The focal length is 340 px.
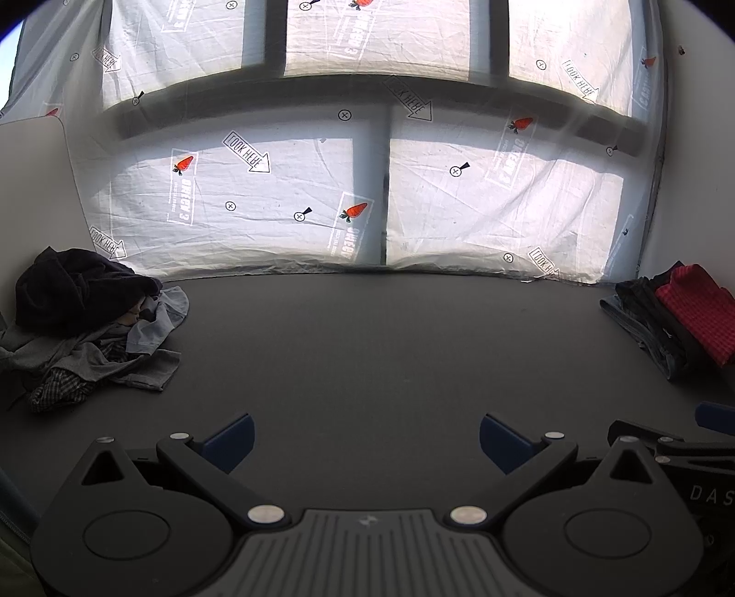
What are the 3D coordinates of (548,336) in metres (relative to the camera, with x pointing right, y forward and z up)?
(0.407, 0.690, -0.006)

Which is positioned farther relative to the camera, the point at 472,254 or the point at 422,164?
the point at 472,254

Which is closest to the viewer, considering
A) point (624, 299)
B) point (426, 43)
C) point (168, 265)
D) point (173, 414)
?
point (173, 414)

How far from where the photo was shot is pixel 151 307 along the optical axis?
66.0 centimetres

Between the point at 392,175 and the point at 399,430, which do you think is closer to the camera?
the point at 399,430

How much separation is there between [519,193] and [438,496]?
788 millimetres

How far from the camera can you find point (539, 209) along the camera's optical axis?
2.746 feet

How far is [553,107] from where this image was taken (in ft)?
2.13

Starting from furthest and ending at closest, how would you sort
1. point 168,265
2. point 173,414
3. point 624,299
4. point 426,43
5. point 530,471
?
point 168,265
point 624,299
point 426,43
point 173,414
point 530,471

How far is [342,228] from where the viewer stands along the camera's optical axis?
0.87 m

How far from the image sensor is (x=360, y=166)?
0.77 meters

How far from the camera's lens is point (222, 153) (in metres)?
0.73

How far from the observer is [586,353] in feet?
2.09

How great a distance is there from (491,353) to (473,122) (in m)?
0.56

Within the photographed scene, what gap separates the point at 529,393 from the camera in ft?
1.78

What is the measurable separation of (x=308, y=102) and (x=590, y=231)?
2.869 feet

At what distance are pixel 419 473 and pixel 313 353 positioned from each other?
0.30 m

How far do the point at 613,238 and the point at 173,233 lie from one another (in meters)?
1.33

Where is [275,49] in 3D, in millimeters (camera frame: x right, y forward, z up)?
(-216, 593, 685)

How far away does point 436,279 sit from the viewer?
2.959 feet

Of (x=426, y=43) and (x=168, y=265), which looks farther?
(x=168, y=265)

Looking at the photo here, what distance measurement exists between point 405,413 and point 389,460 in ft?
0.31

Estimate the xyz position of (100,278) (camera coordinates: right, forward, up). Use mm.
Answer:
(-569, 569, 119)
